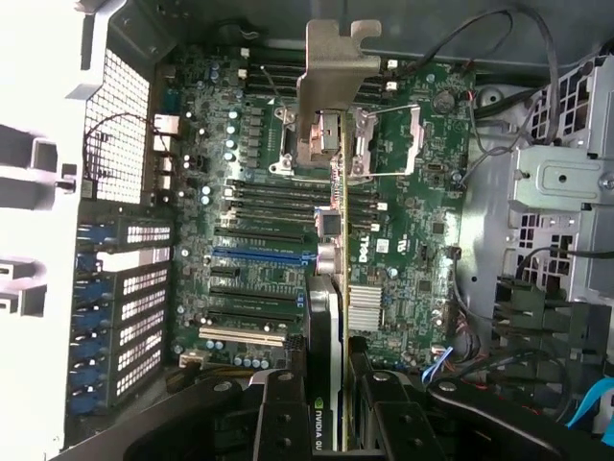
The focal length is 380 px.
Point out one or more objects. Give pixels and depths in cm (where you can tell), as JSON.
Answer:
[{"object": "gpu", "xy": [329, 289]}, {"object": "bracket", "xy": [331, 86]}, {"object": "board", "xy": [413, 240], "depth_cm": 37.6}]

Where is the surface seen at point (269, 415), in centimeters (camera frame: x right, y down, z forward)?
(-0.8, 4.0, 8.4)

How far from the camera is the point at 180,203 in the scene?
15.15 inches

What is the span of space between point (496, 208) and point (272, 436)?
378mm

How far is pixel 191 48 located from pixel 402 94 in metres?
0.218

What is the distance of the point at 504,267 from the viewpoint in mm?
388

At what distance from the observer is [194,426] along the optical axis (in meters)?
0.088

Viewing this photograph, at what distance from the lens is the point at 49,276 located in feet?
0.779

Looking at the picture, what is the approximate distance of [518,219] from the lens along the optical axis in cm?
38.3

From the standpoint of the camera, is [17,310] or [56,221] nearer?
[56,221]

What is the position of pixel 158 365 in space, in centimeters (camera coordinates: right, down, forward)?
(-14.6, 12.9, 37.3)

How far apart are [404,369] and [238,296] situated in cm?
18.2

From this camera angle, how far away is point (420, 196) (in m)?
0.375

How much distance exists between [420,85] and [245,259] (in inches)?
9.70

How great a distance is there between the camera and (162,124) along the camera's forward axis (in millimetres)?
354

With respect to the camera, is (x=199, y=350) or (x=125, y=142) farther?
(x=199, y=350)

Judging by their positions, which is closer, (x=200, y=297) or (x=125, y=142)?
(x=125, y=142)

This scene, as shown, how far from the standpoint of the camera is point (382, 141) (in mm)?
375
